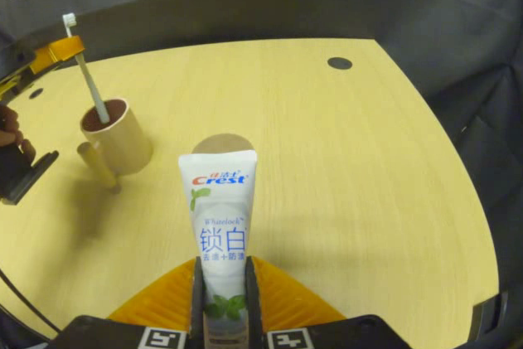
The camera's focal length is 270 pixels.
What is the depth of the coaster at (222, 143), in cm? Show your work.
True size ≈ 7.2 cm
Edge pixels: (199, 143), (250, 143)
Size in the image = 250 − 199 = 51 px
Depth = focal length × true size ÷ size in the image = 270 × 7.2 ÷ 51 = 38.1 cm
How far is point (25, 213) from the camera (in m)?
0.322
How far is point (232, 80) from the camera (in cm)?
49.2
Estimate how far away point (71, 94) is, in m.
0.559
